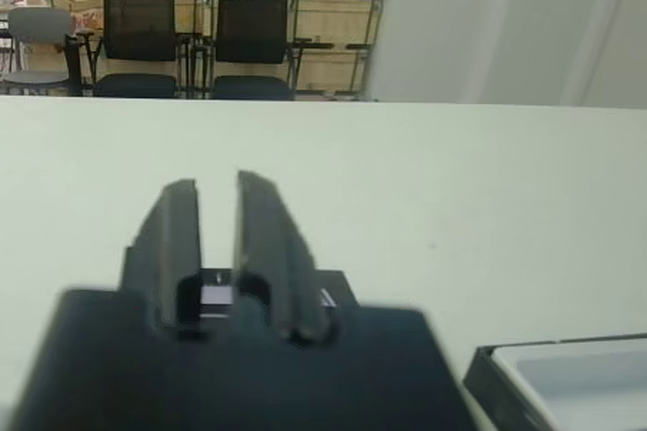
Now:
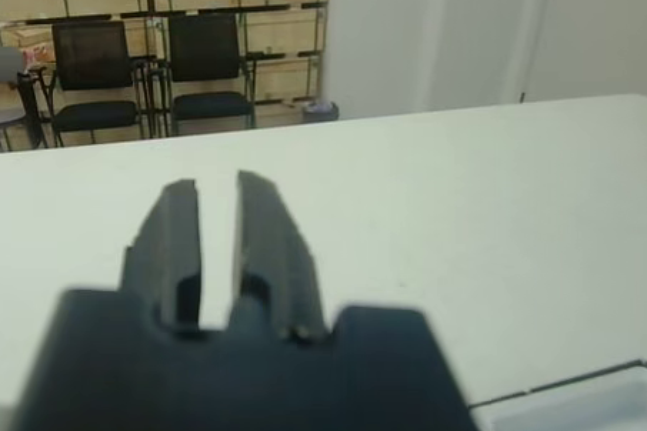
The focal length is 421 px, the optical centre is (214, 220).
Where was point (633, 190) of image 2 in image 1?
out of view
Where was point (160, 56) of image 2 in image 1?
[206, 34]
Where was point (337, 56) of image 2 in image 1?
[388, 50]
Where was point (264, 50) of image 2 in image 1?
[313, 38]
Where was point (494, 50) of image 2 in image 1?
[553, 63]
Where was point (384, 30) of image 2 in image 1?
[440, 30]
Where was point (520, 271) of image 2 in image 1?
[560, 250]
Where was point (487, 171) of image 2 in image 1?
[535, 162]
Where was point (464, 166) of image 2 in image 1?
[511, 154]
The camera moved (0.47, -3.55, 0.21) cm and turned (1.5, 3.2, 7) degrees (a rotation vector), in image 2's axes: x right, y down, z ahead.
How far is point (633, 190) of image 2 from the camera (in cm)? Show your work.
Match in image 1: out of view, so can't triangulate
Depth ≈ 39.3 cm
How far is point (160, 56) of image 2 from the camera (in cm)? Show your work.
Match in image 1: (206, 34)
Lens distortion: small
With the camera's turn undone = (206, 34) rotated by (-1.5, -3.2, -7) degrees = (161, 50)
Shift in y = 50 - 56 = -6 px, too small to triangulate
Depth ≈ 248.8 cm
